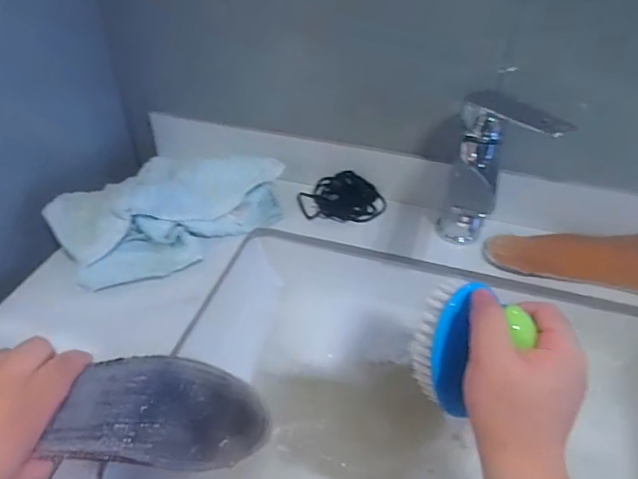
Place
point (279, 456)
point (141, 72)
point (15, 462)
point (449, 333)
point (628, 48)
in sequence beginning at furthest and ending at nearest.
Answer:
point (628, 48) > point (141, 72) > point (279, 456) > point (449, 333) > point (15, 462)

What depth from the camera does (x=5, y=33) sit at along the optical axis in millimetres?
470

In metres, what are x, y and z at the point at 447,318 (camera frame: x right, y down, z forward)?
(0.094, 0.057, 0.362)

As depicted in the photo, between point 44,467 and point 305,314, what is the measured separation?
307 mm

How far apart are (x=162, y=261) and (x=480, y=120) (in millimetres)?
335

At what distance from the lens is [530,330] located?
0.33 metres

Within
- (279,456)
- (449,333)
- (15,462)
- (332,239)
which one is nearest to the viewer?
(15,462)

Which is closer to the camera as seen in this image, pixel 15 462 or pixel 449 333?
pixel 15 462

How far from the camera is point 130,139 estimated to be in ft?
2.12

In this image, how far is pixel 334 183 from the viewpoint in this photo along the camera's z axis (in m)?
0.59

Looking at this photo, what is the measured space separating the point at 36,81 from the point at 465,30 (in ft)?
1.96

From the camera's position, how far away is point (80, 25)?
54.4cm

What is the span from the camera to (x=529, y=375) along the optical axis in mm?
311

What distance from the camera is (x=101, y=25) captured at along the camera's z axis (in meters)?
0.56

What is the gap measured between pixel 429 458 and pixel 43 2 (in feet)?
1.86

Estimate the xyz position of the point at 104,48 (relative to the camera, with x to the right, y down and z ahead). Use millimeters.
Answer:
(-249, -222, 578)

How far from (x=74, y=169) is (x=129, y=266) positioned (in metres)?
0.19

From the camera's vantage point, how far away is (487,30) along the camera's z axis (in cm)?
76.6

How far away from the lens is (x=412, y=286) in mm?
576

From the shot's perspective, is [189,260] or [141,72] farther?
[141,72]

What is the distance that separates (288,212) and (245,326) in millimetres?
136

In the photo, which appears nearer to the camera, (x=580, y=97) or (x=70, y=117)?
(x=70, y=117)

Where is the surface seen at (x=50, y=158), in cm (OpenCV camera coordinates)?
(-30.7, -9.2, 56.7)
